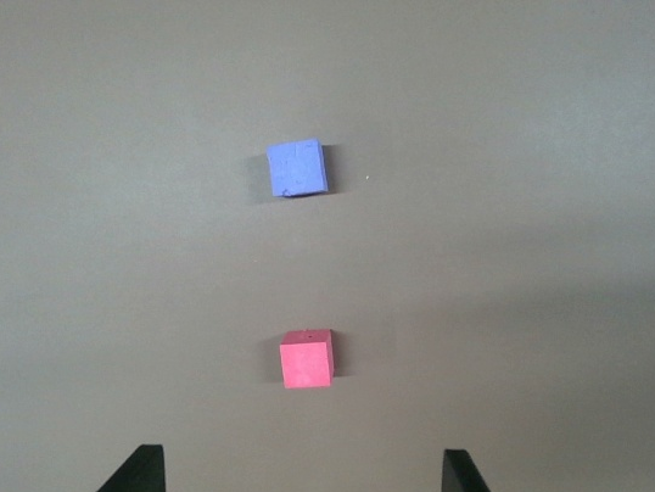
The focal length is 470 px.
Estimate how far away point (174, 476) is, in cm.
70.9
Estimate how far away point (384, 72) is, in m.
0.58
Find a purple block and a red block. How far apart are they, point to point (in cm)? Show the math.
Purple block: at (296, 163), depth ≈ 55.2 cm
Red block: at (307, 350), depth ≈ 59.5 cm
Offset in the image plane ≈ 22.3 cm
Depth offset = 59.5 − 55.2 = 4.3 cm
Distance = √(offset in the image plane² + depth offset²) = √(22.3² + 4.3²) = 22.7 cm
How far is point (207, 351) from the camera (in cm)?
66.6
